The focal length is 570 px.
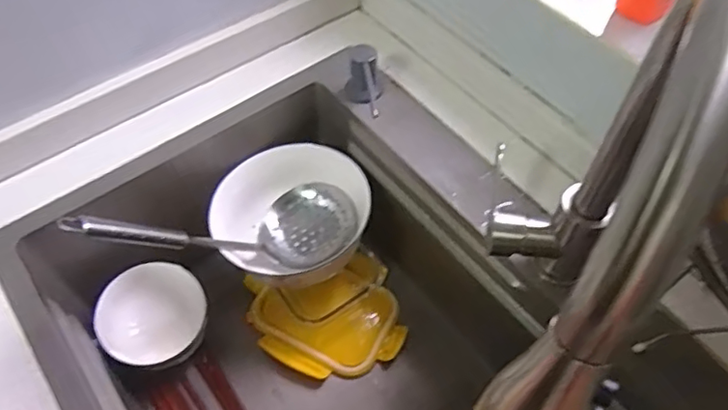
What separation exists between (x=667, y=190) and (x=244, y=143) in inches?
20.82

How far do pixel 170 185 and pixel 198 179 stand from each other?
0.031 m

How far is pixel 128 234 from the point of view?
514 millimetres

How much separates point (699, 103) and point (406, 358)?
0.543 m

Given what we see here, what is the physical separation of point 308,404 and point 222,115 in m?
0.341

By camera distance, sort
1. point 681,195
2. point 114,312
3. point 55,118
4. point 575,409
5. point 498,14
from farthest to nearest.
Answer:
point 498,14, point 114,312, point 55,118, point 575,409, point 681,195

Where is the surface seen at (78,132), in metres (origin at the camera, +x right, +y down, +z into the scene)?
(-0.297, -0.075, 0.597)

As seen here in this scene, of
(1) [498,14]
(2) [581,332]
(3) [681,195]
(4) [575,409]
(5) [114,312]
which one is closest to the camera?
(3) [681,195]

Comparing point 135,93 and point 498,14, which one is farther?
point 498,14

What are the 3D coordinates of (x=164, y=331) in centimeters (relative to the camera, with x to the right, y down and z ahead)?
(-22.7, 14.4, 65.3)

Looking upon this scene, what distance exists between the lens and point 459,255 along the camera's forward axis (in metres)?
0.604

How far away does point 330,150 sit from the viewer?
68.3cm

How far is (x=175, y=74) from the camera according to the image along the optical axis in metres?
0.628

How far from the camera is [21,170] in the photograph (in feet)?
1.918

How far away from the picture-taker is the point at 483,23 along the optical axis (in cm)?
72.1

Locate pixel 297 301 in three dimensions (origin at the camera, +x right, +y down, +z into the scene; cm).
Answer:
(-7.7, 11.2, 67.1)

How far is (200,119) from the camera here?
62.3 cm

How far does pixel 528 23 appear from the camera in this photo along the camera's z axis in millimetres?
707

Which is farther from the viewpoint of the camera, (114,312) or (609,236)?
(114,312)

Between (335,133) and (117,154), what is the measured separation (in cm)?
25.0

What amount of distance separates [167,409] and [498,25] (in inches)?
23.43

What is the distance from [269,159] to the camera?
0.677 metres

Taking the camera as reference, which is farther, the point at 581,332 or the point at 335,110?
the point at 335,110
